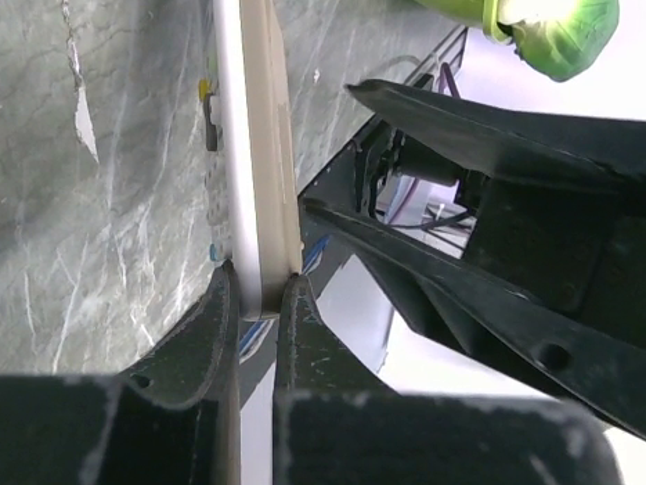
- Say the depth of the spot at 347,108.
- Close to 38.7 cm.
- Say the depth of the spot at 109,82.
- Close to 16.8 cm.
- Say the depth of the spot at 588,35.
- Close to 45.5 cm.
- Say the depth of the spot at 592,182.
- Close to 16.5 cm.
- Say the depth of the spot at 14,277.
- Close to 15.7 cm.
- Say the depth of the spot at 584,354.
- Close to 14.6 cm.
